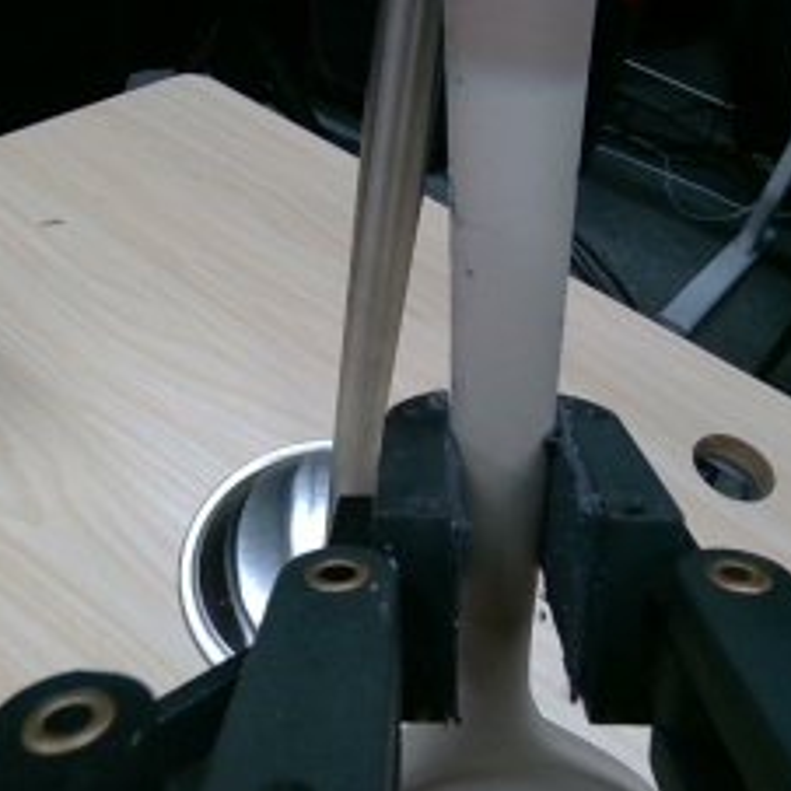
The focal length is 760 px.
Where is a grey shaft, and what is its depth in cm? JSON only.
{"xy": [407, 50], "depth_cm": 19.1}
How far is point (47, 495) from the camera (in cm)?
36.7
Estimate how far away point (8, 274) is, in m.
0.462
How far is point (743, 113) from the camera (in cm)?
190.3
